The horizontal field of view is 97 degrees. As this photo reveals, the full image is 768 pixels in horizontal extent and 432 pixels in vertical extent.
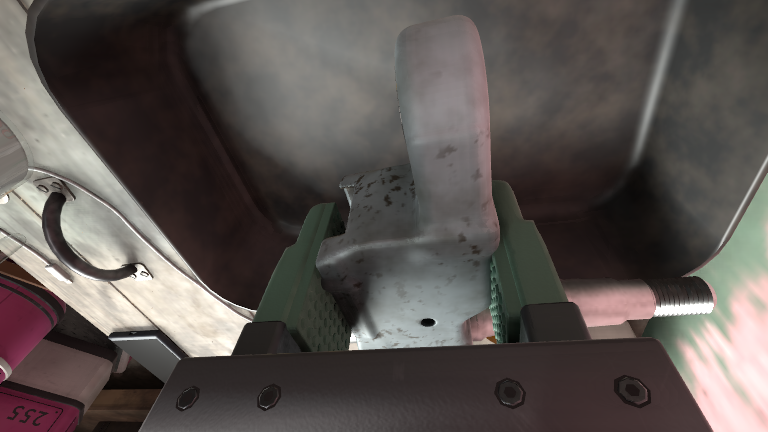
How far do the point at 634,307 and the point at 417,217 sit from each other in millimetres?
95

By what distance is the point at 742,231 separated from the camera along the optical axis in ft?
0.72

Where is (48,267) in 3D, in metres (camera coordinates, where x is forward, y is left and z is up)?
(0.344, 0.338, -0.052)

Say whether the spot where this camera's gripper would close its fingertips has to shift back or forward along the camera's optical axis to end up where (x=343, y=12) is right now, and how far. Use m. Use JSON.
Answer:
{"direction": "forward", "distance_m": 0.047}

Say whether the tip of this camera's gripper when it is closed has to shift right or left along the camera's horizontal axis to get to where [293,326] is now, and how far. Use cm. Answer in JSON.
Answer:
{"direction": "left", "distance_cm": 3.3}

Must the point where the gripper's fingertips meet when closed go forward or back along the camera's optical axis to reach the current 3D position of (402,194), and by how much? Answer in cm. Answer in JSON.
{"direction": "back", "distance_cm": 3.0}

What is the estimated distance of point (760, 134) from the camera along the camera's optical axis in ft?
0.46

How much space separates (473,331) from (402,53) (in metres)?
0.10

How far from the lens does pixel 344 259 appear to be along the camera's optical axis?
94mm

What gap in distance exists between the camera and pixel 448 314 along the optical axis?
109 millimetres

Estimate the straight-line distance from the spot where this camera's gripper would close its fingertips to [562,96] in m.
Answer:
0.13

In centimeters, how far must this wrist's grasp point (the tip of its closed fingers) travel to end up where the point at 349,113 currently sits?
11.2

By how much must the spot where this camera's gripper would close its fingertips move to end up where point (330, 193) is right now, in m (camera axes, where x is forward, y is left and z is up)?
(0.122, 0.050, 0.023)

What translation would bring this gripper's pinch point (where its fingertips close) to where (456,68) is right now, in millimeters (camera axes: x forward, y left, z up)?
(-67, -3, 33)

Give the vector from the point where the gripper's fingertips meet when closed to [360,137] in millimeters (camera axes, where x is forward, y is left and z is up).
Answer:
(91, 26, 57)

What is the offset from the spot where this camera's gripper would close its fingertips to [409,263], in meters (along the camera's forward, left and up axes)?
(-0.038, 0.004, -0.007)

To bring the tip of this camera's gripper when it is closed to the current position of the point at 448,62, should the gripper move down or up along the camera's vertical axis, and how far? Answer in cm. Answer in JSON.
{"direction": "up", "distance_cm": 3.5}

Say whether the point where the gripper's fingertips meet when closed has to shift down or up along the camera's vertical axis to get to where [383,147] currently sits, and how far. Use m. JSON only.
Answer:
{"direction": "up", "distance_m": 0.051}

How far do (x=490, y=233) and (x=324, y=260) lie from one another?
0.147 ft

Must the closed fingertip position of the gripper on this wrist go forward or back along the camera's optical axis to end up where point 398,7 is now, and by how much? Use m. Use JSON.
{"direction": "forward", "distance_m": 0.043}
